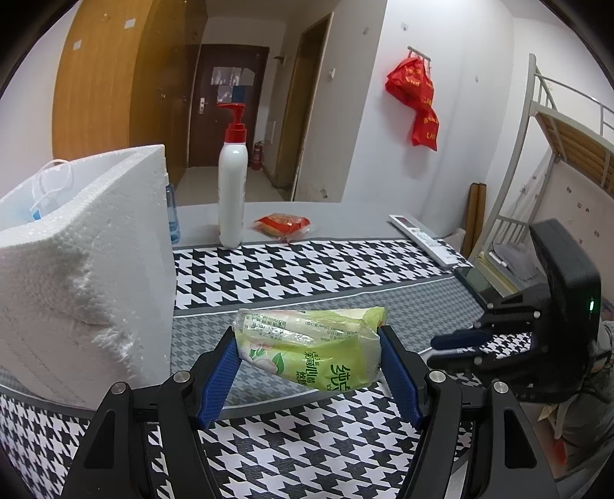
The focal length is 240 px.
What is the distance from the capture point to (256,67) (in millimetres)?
2516

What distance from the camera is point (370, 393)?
0.187 meters

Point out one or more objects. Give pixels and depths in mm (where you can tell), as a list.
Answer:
- fire extinguisher (258, 155): 3302 mm
- dark entrance door (216, 131): 2961 mm
- metal bunk bed (552, 126)

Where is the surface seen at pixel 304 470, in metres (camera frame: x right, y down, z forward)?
(-0.004, 0.148, 0.124)

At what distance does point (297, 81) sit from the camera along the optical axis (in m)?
2.015

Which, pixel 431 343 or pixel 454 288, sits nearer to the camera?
pixel 431 343

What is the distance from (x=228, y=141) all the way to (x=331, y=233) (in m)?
0.236

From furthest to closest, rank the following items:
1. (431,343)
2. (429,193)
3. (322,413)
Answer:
(429,193) → (431,343) → (322,413)

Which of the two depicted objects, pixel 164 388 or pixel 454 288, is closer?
pixel 164 388

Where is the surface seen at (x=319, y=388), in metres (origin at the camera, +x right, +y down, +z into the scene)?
(0.005, 0.058, 0.103)

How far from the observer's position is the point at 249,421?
5.93 inches

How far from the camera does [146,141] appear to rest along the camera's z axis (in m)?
1.108

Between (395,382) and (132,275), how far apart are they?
5.80 inches

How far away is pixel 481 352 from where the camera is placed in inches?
5.85

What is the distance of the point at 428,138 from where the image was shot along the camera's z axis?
47.61 inches

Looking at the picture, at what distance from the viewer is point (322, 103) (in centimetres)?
150.4

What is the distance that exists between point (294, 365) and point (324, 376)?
15 mm

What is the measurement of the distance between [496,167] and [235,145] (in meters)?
2.517
